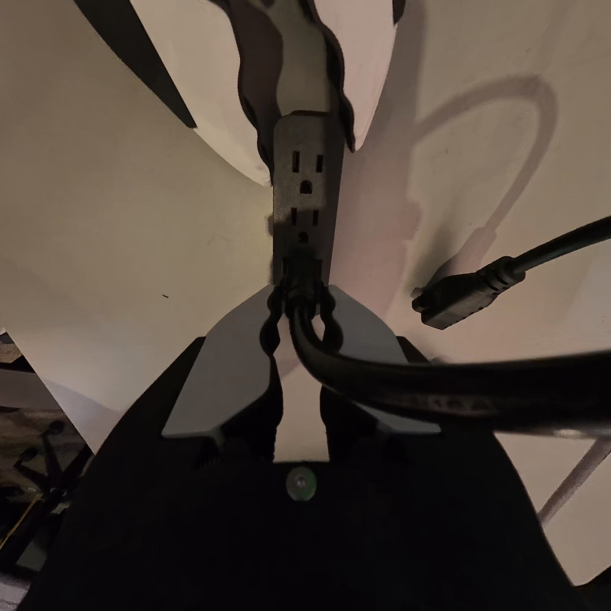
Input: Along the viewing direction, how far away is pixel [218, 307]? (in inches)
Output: Its depth is about 8 in.
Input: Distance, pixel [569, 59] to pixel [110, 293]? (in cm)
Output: About 33 cm, straight-line.
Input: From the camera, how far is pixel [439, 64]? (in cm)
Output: Somewhere near 14 cm.
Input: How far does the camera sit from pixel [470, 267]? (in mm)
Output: Depth: 188 mm.
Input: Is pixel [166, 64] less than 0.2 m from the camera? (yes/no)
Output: yes
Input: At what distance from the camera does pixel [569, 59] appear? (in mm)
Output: It's about 133 mm away.
